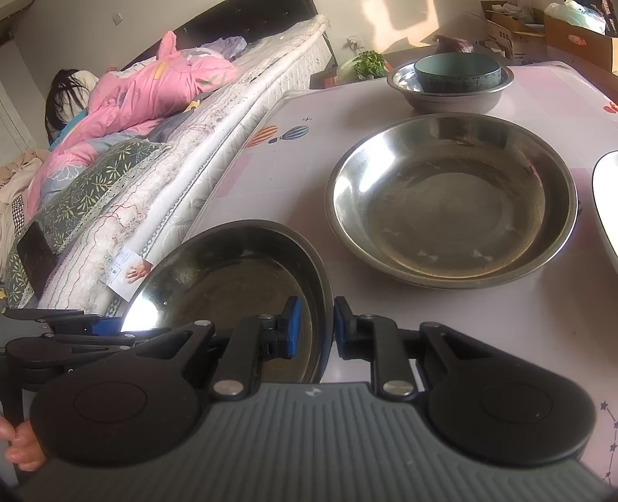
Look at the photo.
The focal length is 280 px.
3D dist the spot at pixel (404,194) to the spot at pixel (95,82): 1627 mm
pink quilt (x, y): (147,92)
